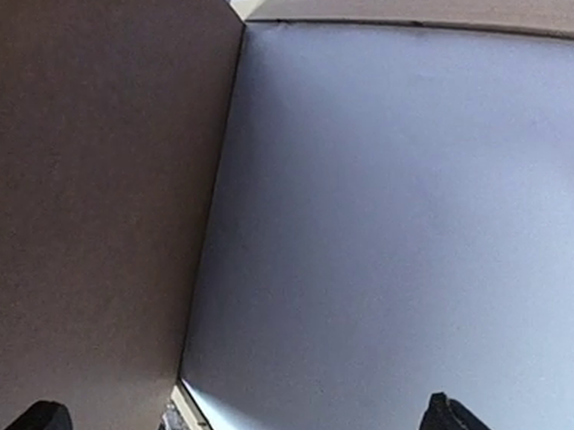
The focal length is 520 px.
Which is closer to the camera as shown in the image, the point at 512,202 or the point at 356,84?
the point at 512,202

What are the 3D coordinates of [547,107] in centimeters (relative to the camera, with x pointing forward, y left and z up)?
(18.2, -10.1, 3.9)

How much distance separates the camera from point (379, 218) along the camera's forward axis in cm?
25.3

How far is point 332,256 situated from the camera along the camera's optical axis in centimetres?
28.0

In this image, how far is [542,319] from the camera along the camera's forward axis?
7.14 inches

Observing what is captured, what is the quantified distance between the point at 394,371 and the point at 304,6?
218 mm

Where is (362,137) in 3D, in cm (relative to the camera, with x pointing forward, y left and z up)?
(26.3, -3.9, 3.9)

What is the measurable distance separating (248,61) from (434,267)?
8.40 inches

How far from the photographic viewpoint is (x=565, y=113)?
0.175 metres

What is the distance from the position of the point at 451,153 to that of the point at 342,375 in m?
0.129

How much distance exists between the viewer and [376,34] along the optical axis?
25.6 centimetres

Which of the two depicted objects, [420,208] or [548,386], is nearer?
[548,386]

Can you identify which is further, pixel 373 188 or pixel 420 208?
pixel 373 188

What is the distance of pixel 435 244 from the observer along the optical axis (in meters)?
0.225

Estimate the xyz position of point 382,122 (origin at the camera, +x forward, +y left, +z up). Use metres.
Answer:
(0.253, -0.047, 0.045)

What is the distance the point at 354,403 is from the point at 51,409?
0.197 m

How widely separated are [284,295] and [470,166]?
14.6 centimetres

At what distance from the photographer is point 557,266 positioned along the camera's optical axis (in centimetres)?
17.8

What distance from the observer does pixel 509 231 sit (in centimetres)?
19.6

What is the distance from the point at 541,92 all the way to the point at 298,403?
21.5 cm

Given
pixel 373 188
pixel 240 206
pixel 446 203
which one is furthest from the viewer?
pixel 240 206

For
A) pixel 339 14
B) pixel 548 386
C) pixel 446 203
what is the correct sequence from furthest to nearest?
pixel 339 14 → pixel 446 203 → pixel 548 386

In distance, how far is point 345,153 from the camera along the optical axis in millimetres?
273
